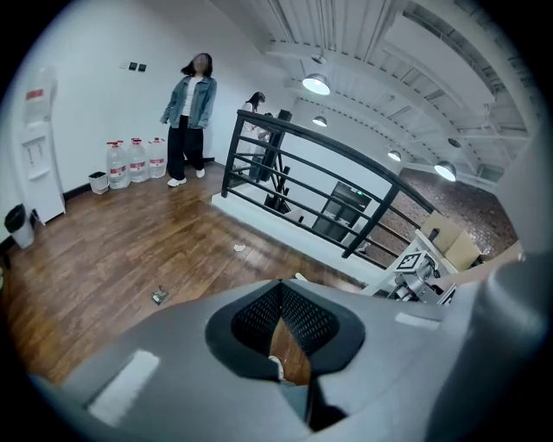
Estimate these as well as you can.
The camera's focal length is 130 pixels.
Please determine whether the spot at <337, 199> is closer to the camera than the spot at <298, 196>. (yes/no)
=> Yes.
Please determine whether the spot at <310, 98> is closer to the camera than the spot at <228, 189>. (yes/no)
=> No.
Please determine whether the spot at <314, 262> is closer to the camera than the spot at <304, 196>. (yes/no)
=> Yes.
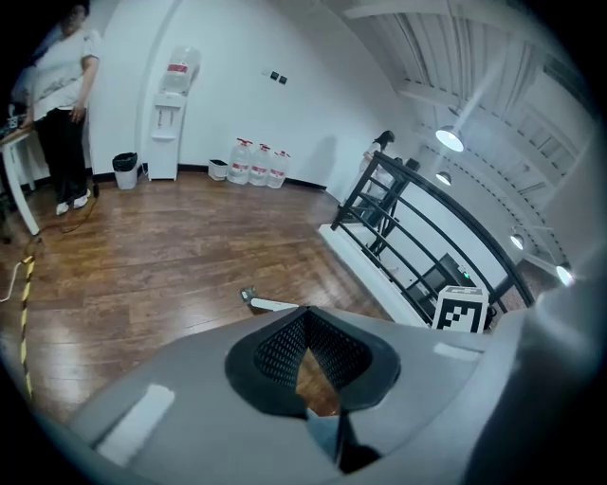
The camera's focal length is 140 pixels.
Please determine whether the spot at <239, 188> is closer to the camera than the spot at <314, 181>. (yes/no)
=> Yes.
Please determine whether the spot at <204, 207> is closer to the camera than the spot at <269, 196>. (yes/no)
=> Yes.
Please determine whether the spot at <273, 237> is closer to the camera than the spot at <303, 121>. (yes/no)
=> Yes.
